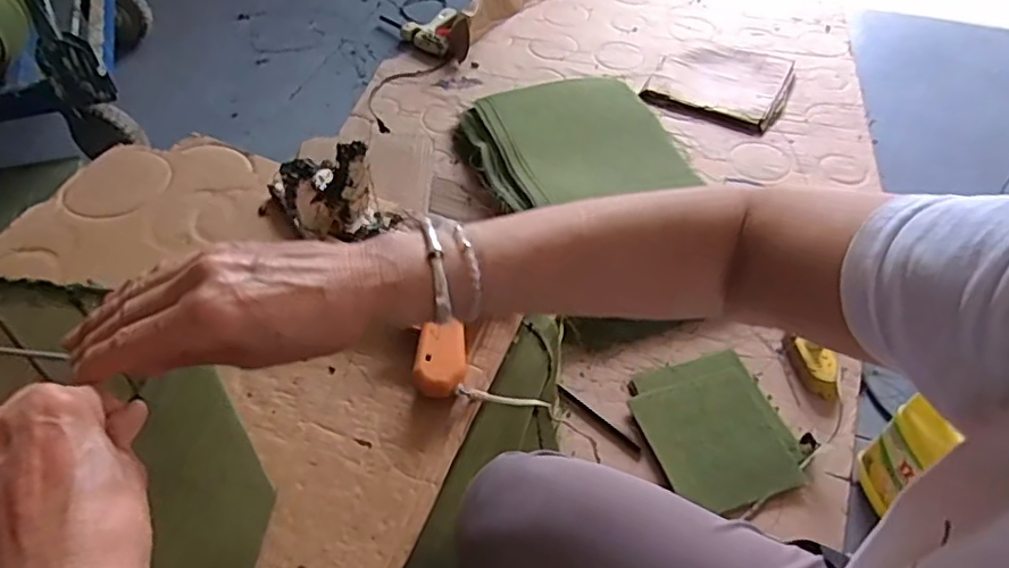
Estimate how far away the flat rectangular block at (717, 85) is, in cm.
151.6
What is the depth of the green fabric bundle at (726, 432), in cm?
95.9
